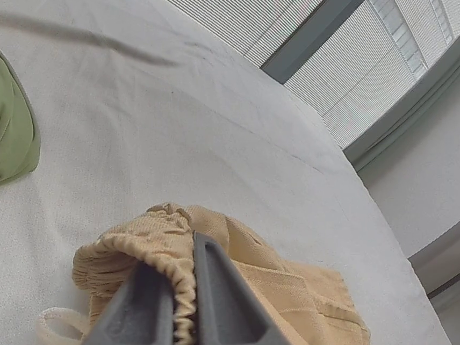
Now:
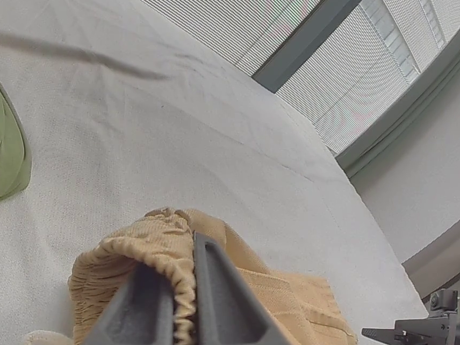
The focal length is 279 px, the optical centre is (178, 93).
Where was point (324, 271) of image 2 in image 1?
[334, 262]
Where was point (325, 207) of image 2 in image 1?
[334, 199]
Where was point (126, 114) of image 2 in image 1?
[137, 99]
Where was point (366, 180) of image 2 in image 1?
[373, 174]
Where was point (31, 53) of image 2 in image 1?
[41, 35]
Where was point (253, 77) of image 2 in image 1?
[262, 68]
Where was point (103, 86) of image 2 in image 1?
[114, 70]
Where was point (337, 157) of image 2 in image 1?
[345, 150]
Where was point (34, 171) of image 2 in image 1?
[43, 152]
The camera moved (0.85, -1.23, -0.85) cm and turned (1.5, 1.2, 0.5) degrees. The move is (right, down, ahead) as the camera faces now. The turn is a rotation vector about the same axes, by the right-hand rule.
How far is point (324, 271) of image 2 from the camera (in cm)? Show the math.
Same point in image 1: (334, 262)
Lens distortion: too large to triangulate
Estimated depth ≈ 43.2 cm
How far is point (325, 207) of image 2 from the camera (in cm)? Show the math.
Same point in image 1: (334, 199)
Lens distortion: too large to triangulate
Estimated depth ≈ 69.1 cm
